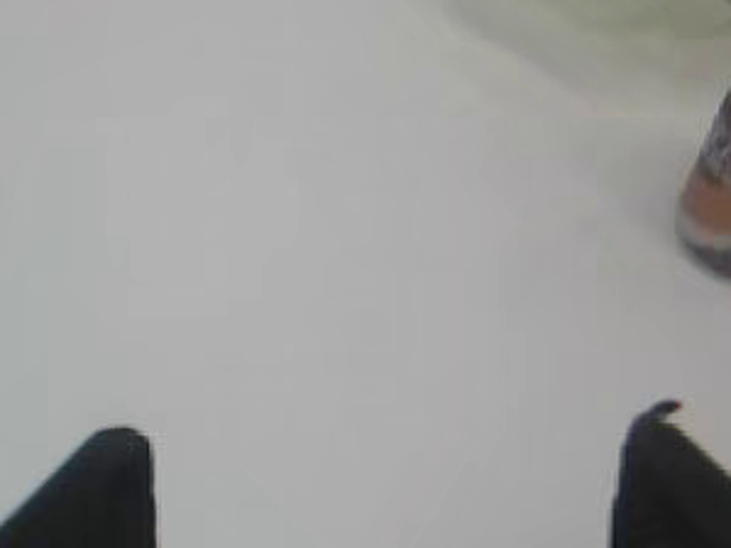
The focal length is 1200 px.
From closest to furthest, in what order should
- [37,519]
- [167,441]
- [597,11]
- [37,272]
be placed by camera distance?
[37,519], [167,441], [37,272], [597,11]

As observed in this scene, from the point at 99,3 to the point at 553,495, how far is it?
31.5cm

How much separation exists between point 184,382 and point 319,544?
8.0 centimetres

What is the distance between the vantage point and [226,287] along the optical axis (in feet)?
1.569

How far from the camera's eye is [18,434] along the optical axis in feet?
1.427

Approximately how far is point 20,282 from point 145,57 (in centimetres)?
13.3

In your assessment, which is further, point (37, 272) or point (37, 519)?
point (37, 272)

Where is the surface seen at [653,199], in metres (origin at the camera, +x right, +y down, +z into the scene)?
(0.125, -0.032, 0.521)

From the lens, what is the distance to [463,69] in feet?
1.840

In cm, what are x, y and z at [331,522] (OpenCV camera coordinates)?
(-1.2, 8.6, 42.4)

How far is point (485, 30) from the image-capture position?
578 mm

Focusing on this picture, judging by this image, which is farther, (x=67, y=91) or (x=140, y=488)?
(x=67, y=91)

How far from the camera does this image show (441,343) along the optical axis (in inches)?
18.51

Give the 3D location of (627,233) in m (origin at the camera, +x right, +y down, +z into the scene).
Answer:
(0.111, -0.017, 0.509)

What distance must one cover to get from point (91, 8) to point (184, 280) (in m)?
0.167

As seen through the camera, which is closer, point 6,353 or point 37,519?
point 37,519

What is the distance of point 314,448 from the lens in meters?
0.440

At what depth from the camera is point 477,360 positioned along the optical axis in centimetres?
46.6

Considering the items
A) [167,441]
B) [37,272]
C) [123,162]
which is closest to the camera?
[167,441]

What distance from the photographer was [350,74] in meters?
0.553

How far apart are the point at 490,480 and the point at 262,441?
3.27 inches

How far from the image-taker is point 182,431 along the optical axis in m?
0.440

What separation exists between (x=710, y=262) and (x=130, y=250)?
0.236 metres
